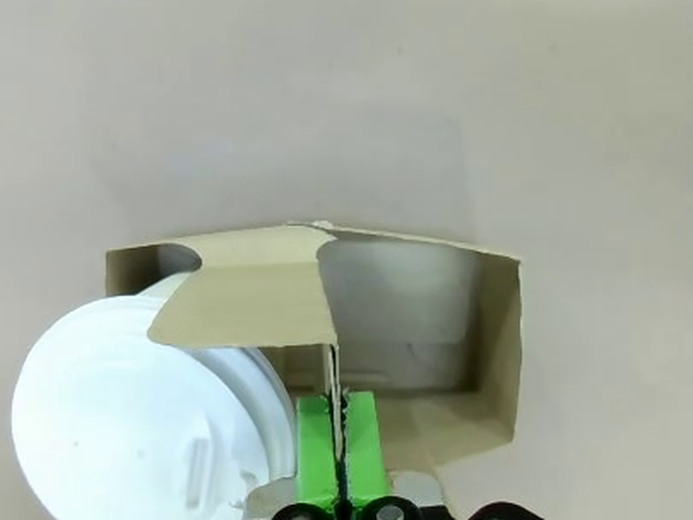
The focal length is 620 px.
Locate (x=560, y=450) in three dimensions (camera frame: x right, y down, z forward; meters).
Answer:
(0.131, 0.114, 0.350)

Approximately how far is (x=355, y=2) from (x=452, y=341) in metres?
0.198

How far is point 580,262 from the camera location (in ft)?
1.125

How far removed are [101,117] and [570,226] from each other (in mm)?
275

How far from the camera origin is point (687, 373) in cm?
35.0

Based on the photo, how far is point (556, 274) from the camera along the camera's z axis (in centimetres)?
34.3

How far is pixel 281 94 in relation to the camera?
33.2cm

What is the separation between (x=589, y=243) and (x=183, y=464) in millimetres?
261

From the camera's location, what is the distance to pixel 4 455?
0.340 metres

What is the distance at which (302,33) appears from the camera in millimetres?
330

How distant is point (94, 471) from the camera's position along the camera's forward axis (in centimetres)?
18.1

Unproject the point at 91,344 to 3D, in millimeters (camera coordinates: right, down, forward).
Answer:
(-80, 26, 182)

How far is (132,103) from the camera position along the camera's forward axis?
330mm

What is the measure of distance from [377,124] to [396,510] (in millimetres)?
254

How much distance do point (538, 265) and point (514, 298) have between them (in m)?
0.025

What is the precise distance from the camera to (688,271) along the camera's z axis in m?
0.345

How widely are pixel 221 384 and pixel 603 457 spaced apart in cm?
27.6

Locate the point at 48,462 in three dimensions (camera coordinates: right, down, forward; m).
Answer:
(-0.098, 0.067, 0.181)
